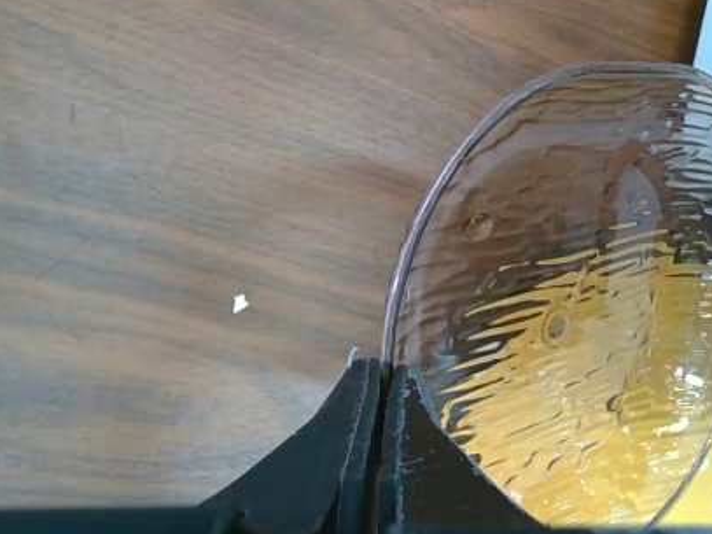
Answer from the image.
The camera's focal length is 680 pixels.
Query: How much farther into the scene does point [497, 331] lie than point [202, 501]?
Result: About 95 millimetres
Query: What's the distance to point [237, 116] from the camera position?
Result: About 276 millimetres
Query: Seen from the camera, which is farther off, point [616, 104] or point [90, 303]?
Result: Point [90, 303]
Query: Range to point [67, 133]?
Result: About 259 millimetres
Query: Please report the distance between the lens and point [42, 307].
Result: About 257 millimetres
